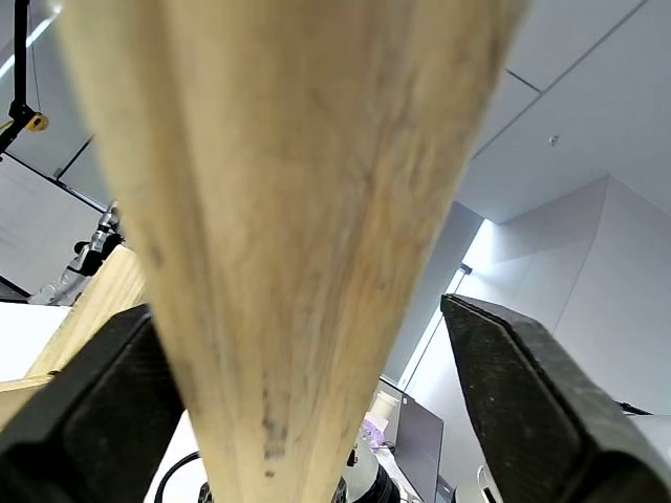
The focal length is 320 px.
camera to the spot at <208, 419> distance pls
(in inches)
2.8 inches.

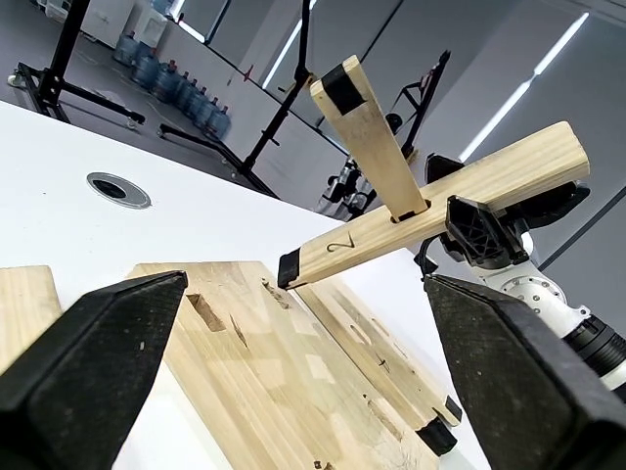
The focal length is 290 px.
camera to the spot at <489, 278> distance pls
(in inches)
11.2 inches.

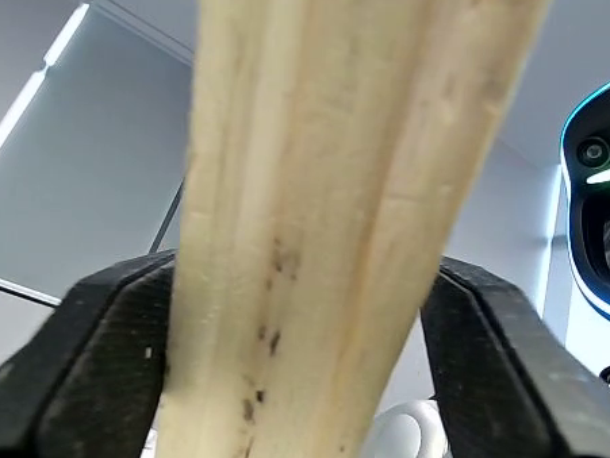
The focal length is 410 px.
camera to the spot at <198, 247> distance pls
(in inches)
2.6 inches.

